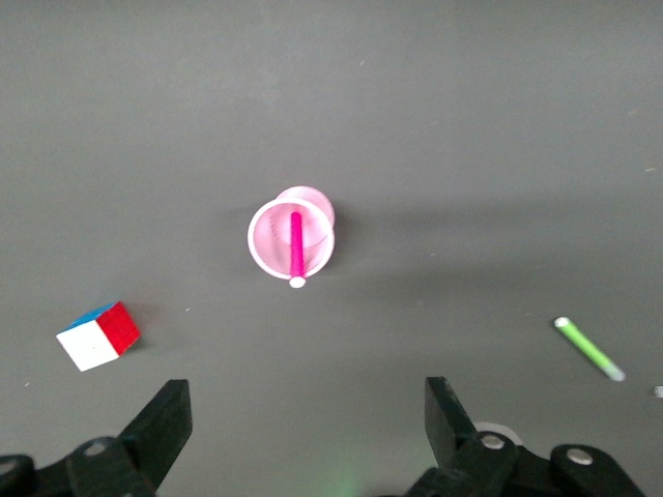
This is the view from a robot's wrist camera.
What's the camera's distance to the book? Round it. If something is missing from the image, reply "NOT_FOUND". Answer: NOT_FOUND
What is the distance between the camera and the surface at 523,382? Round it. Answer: 23 in
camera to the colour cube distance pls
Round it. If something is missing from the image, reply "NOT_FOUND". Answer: 20 in
